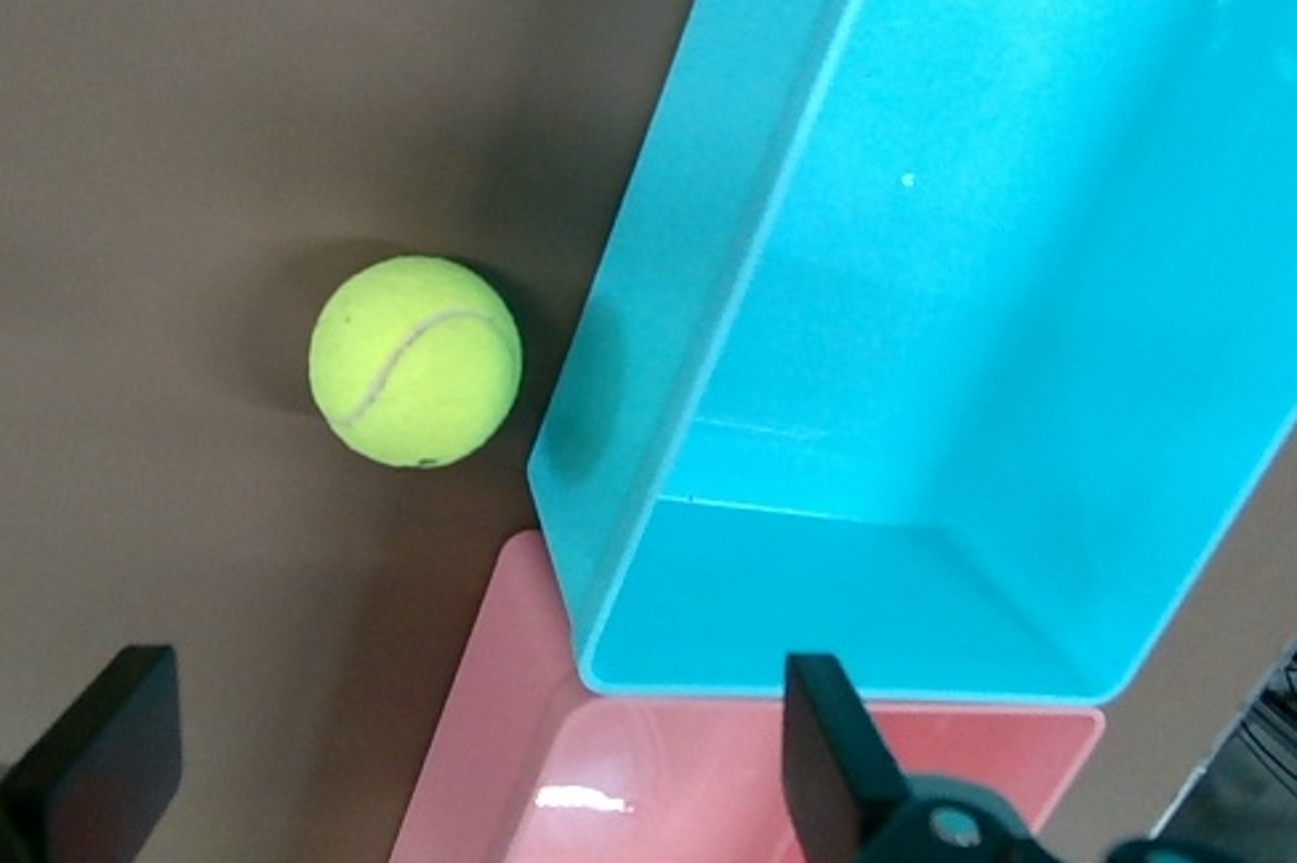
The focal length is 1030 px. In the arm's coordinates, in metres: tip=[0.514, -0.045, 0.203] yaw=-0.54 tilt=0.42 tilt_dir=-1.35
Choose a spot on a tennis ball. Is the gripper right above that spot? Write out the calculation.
Tennis ball: at (411, 358)
Spot straight below the gripper: (353, 288)
Offset right in the picture ≈ 0.012 m
Offset up in the picture ≈ -0.015 m
Picture right, in the arm's axes = (cos(yaw), sin(yaw)) = (cos(-0.54), sin(-0.54)) = (0.858, -0.514)
Picture up, in the arm's axes = (-sin(yaw), cos(yaw)) = (0.514, 0.858)
Move = offset right × picture right + offset up × picture up = 0.012 × (0.858, -0.514) + (-0.015) × (0.514, 0.858) = (0.003, -0.019) m
Target = tip + move = (0.514, -0.045) + (0.003, -0.019) = (0.517, -0.064) m
Distance to move = √(0.003² + (-0.019)²) = 0.019 m
Lined up (within 0.02 m)? 0.019 < 0.02, so yes
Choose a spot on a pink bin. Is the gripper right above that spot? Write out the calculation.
Pink bin: at (499, 805)
Spot straight below the gripper: (353, 288)
Offset right in the picture ≈ 0.029 m
Offset up in the picture ≈ -0.180 m
Picture right, in the arm's axes = (cos(yaw), sin(yaw)) = (cos(-0.54), sin(-0.54)) = (0.858, -0.514)
Picture up, in the arm's axes = (-sin(yaw), cos(yaw)) = (0.514, 0.858)
Move = offset right × picture right + offset up × picture up = 0.029 × (0.858, -0.514) + (-0.180) × (0.514, 0.858) = (-0.068, -0.169) m
Target = tip + move = (0.514, -0.045) + (-0.068, -0.169) = (0.446, -0.214) m
Distance to move = √((-0.068)² + (-0.169)²) = 0.182 m
Lined up (within 0.02 m)? 0.182 ≥ 0.02, so no
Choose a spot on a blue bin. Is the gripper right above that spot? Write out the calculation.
Blue bin: at (760, 113)
Spot straight below the gripper: (353, 288)
Offset right in the picture ≈ 0.107 m
Offset up in the picture ≈ 0.056 m
Picture right, in the arm's axes = (cos(yaw), sin(yaw)) = (cos(-0.54), sin(-0.54)) = (0.858, -0.514)
Picture up, in the arm's axes = (-sin(yaw), cos(yaw)) = (0.514, 0.858)
Move = offset right × picture right + offset up × picture up = 0.107 × (0.858, -0.514) + 0.056 × (0.514, 0.858) = (0.121, -0.007) m
Target = tip + move = (0.514, -0.045) + (0.121, -0.007) = (0.635, -0.052) m
Distance to move = √(0.121² + (-0.007)²) = 0.121 m
Lined up (within 0.02 m)? 0.121 ≥ 0.02, so no
